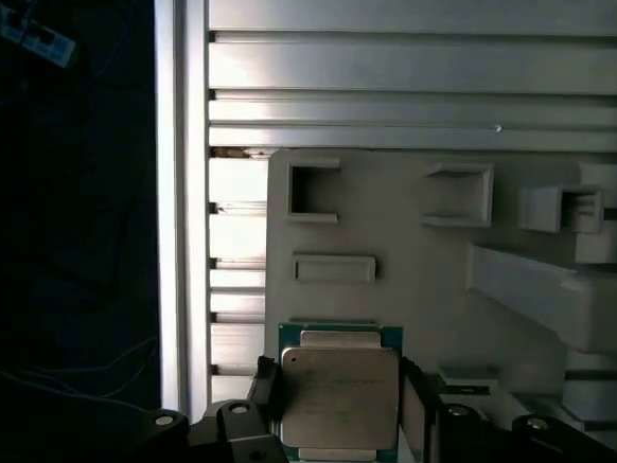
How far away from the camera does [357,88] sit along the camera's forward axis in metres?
0.29

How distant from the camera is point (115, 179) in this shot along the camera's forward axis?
1.14m

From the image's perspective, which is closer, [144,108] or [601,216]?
[601,216]

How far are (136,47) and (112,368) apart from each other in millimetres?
885

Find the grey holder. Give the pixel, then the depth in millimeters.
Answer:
(508, 282), 233 millimeters

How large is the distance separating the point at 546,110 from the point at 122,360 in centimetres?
121.8

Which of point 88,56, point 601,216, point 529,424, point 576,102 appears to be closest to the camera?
point 529,424

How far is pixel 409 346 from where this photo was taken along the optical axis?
0.30 meters

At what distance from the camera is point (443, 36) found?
289mm

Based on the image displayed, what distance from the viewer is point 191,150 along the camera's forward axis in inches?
11.81

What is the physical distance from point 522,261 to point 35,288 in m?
1.30

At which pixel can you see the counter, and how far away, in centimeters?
(402, 70), 29.1 centimeters

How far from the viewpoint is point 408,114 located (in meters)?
0.29

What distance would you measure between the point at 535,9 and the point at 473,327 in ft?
0.74

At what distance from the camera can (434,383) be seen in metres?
0.28

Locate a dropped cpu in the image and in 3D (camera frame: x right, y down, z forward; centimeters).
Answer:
[338, 409], at (1.1, 6.4, 15.0)

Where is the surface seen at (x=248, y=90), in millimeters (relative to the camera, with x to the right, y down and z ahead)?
(-42, -99, 296)

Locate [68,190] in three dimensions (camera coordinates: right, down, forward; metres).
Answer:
(-0.651, -0.112, 1.142)

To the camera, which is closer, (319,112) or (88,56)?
(319,112)

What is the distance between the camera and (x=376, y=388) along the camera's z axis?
0.488 ft
